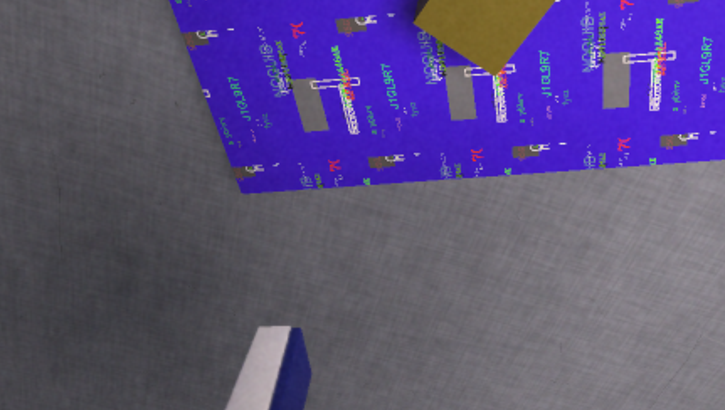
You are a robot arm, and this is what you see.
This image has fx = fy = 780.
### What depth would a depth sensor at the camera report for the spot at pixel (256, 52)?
0.289 meters from the camera.

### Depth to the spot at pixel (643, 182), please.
Estimated at 0.307 meters.

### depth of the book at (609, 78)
Around 0.272 meters.

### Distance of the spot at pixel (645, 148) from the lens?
Depth: 0.287 meters.

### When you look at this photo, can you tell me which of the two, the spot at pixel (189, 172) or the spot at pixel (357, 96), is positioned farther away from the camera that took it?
I'd go with the spot at pixel (189, 172).

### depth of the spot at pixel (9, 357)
Close to 0.427 meters.

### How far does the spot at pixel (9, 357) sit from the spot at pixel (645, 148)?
Around 0.333 meters.

